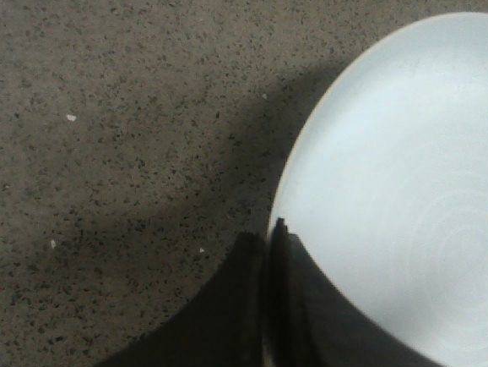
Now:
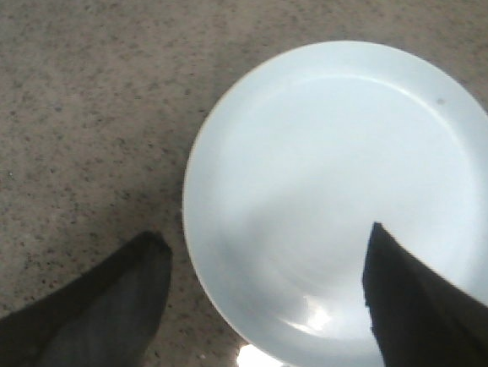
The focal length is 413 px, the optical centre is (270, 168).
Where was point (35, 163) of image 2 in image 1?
[43, 176]
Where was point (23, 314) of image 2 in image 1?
on the gripper
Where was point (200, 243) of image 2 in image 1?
hidden
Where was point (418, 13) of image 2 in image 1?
hidden
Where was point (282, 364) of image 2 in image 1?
out of view
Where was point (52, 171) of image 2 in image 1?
[62, 187]
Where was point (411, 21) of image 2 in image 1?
hidden
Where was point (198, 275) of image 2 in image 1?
hidden
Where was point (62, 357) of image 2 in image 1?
on the gripper
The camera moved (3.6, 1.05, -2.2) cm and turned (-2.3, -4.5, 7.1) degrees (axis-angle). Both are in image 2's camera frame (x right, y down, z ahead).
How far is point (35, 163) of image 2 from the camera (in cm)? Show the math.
Same point in image 1: (43, 176)
Lens distortion: small
Without the rotation = (43, 176) rotated by (2.3, 4.5, -7.1) degrees = (85, 184)
Disparity in x = 85 - 35 = 50 px
Pixels from centre = 85 - 270 = -185 px
Depth = (focal length * move right - pixels from centre * move ahead) / disparity = (413 * 3.6 - (-185) * (-2.2)) / 50 = (1486.8 - 407) / 50 = 1079.8 / 50 = 21.6 cm
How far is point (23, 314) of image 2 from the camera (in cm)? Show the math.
Same point in image 1: it moves with the camera, so can't triangulate
Depth by eye ≈ 7.1 cm
